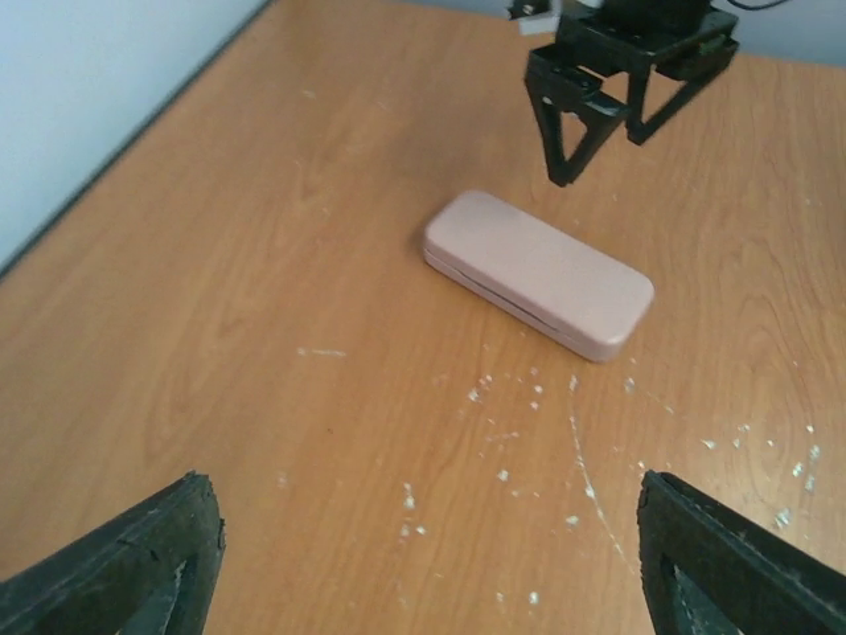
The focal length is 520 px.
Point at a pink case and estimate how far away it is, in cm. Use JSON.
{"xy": [559, 285], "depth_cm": 35.7}
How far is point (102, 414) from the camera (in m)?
0.343
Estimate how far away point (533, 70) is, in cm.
30.8
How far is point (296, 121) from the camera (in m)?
0.510
